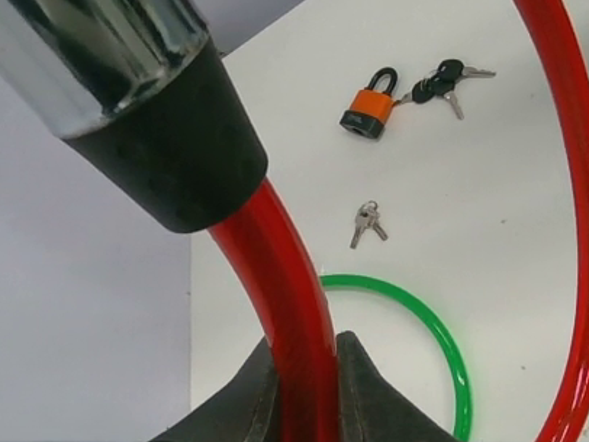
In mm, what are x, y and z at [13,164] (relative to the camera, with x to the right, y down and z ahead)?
(-284, -56, 590)

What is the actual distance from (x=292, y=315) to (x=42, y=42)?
0.06 m

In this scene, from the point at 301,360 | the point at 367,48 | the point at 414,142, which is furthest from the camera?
the point at 367,48

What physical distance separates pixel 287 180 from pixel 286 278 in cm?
55.1

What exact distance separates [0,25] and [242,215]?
4.2 centimetres

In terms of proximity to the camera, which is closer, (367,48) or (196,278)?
(367,48)

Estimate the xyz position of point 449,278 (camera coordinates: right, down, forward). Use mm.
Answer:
(132, 50, 475)

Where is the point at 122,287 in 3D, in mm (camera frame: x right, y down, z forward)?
(-192, 75, 637)

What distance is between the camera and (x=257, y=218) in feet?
0.31

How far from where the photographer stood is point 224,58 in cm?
80.7

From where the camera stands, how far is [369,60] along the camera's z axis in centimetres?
61.6

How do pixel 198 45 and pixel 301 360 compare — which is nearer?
pixel 198 45

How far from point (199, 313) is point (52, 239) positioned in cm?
18.8

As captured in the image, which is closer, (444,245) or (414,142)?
(444,245)

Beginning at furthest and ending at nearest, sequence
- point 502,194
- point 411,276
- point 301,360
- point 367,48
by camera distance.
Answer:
point 367,48, point 411,276, point 502,194, point 301,360

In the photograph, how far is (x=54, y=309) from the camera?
0.57 meters

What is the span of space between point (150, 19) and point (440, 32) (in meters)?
0.54

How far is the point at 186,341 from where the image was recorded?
0.68 metres

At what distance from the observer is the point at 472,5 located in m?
0.55

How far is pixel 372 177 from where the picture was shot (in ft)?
1.86

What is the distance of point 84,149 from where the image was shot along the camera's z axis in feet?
0.27

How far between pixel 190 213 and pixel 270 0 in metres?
0.76

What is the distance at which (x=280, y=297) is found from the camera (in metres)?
0.10
